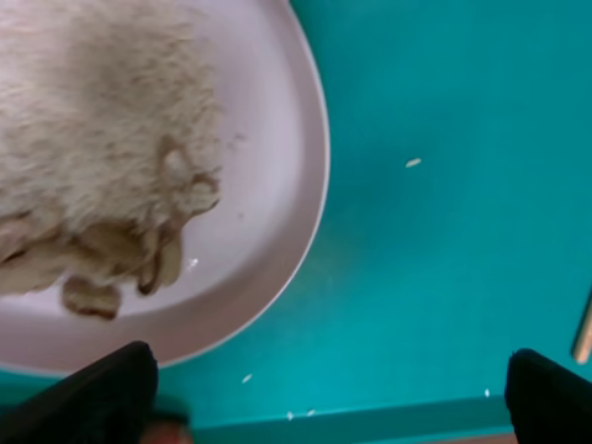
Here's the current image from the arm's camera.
(1) What's the camera depth reading for the surface at (479,190) in cm?
Solution: 17.0 cm
(2) From where this photo was taken, how far away is the surface at (12,93) in cm?
Solution: 13.9 cm
(3) distance from camera to the surface at (549,352) in cm?
Solution: 21.6 cm
